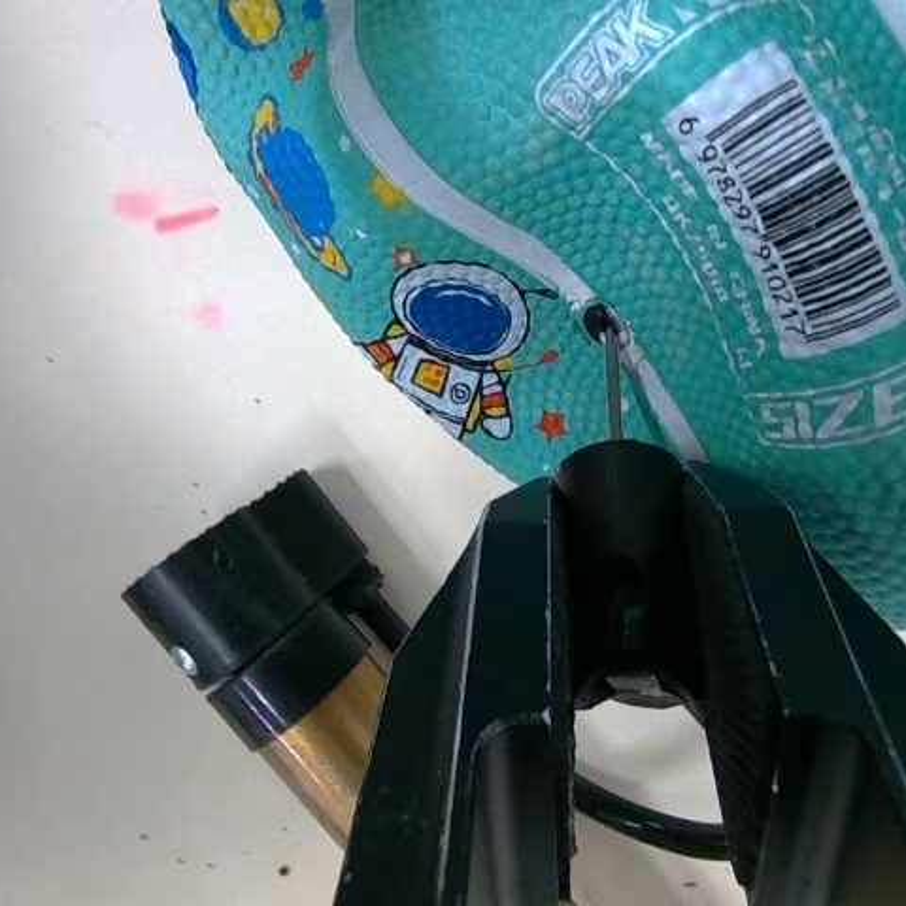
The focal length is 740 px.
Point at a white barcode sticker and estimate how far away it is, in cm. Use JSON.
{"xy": [772, 165], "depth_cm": 7.9}
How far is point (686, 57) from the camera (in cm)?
7.8
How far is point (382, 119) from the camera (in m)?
0.100
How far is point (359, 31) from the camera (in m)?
0.095
